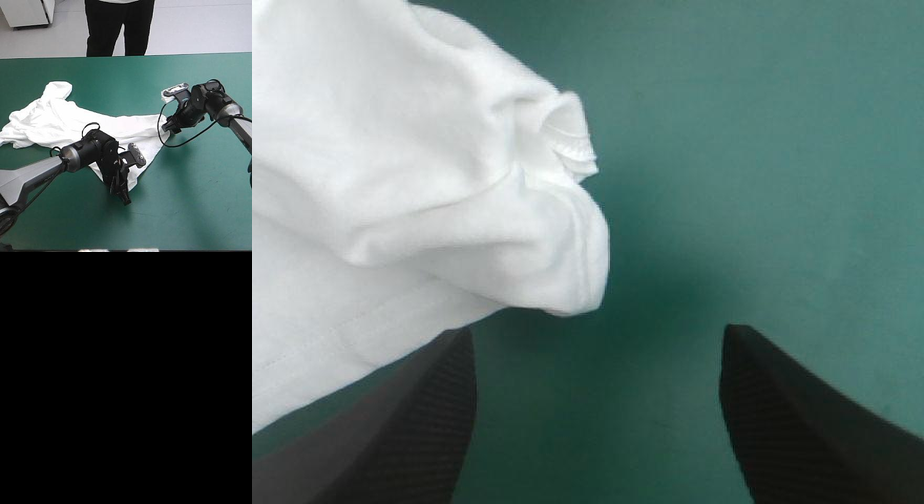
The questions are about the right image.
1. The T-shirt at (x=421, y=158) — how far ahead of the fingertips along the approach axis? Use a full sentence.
The approach depth from the fingertips to the T-shirt at (x=421, y=158) is about 0.04m.
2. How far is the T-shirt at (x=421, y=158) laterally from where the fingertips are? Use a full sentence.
The lateral shift required before the jaws line up with the T-shirt at (x=421, y=158) is 0.05m left.
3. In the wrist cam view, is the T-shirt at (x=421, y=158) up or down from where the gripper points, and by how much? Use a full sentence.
In the end effector frame, the vertical misalignment between the approach axis and the T-shirt at (x=421, y=158) is 0.04m up.
